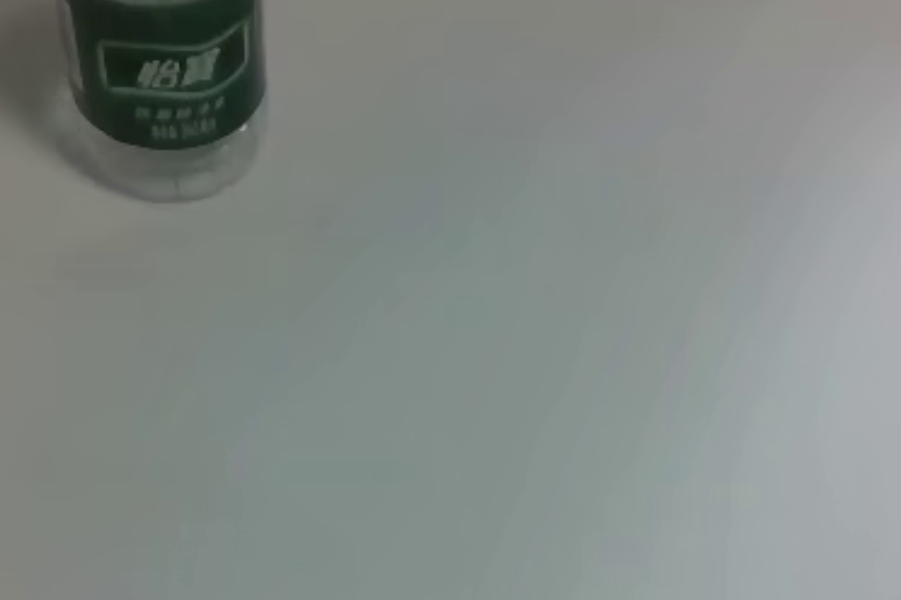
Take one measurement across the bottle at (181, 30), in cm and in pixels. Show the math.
Physical size ~ 5.4 cm
Edge pixels: (63, 34), (259, 28)
Apparent size = sqrt((259 - 63)**2 + (34 - 28)**2) = 196 px
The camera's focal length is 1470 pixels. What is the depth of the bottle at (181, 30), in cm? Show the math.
Distance from the camera = focal length * physical size / apparent size = 1470 * 5.4 / 196 = 40.5 cm
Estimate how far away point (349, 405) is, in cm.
42.2
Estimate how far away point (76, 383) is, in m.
0.422
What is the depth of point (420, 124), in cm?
49.7
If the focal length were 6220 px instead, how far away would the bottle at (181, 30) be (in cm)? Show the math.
Distance from the camera = focal length * physical size / apparent size = 6220 * 5.4 / 196 = 171.4 cm
